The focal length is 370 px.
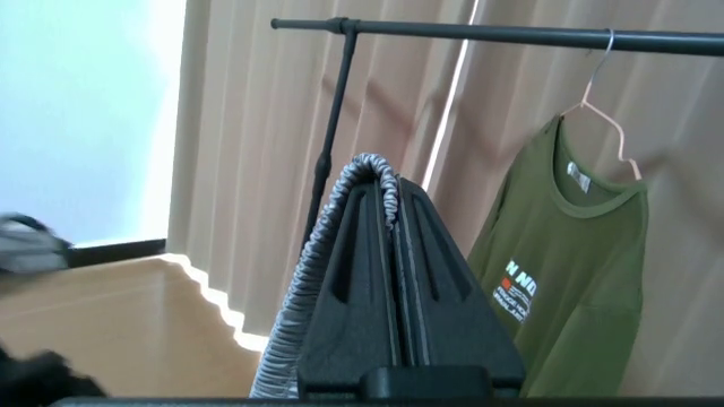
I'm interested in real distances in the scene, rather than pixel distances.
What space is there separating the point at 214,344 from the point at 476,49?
1.306 meters

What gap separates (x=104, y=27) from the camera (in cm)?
137.1

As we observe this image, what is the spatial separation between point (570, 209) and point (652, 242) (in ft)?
0.894

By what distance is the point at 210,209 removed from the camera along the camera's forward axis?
5.068ft

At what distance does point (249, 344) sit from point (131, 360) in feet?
1.280

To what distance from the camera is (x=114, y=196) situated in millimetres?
1609

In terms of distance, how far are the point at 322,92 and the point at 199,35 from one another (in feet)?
2.639

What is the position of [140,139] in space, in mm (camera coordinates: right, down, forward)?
(-955, -289, 1588)

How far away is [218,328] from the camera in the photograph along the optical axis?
144.2cm

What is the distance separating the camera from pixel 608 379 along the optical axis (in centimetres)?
29.3

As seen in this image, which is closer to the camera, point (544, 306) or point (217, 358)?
point (544, 306)

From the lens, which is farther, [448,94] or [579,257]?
[448,94]

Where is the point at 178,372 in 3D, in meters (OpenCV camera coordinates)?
(-0.604, 0.561, 1.212)

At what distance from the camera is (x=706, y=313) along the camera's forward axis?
0.516m

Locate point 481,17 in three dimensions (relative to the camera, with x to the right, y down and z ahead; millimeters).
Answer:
(236, -360, 691)

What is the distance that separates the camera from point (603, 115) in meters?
0.572

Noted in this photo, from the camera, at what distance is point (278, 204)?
123.9cm

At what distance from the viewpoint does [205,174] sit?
1544 millimetres

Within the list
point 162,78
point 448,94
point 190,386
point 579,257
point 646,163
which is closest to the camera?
point 579,257

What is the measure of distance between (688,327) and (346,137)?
31.39 inches

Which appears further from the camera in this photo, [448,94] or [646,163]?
[448,94]

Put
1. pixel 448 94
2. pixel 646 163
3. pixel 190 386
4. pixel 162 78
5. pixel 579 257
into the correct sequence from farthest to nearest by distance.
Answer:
pixel 162 78 > pixel 190 386 > pixel 448 94 > pixel 646 163 > pixel 579 257

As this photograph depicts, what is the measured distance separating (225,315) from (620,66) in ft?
4.992
